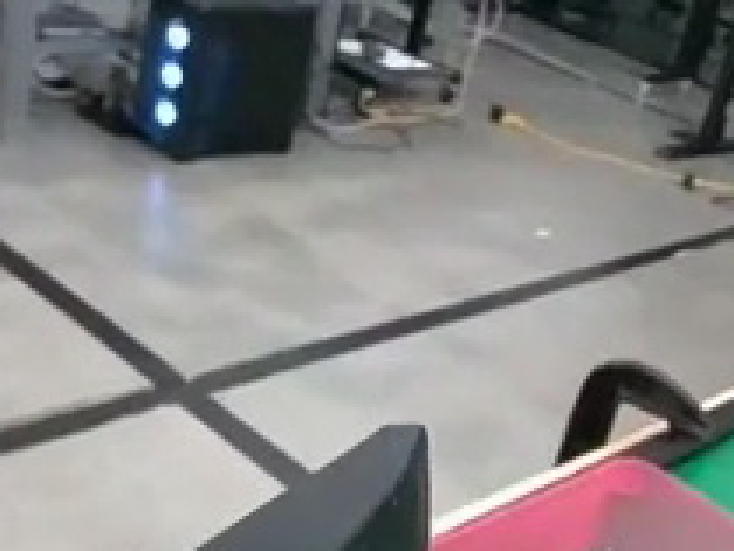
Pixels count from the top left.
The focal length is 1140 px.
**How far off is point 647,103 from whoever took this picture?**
192.5 in or so.

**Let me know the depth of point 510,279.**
117.7 in.

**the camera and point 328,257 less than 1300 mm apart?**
No.

